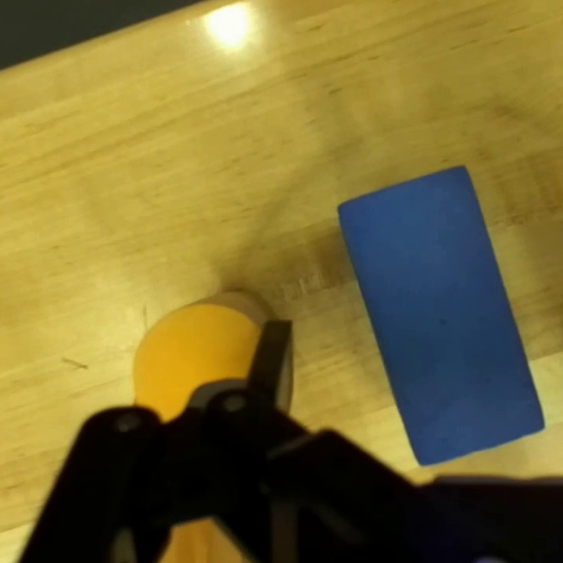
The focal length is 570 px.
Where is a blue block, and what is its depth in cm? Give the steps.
Position in the image: (414, 224)
Edge pixels: (399, 184), (483, 448)
Size in the image = √((483 - 399)² + (448 - 184)²) = 277 px
Physical size ≈ 7.4 cm
Distance from the camera = focal length · physical size / size in the image = 570 · 7.4 / 277 = 15.2 cm
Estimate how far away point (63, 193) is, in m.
0.229
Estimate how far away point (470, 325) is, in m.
0.151
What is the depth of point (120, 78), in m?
0.229
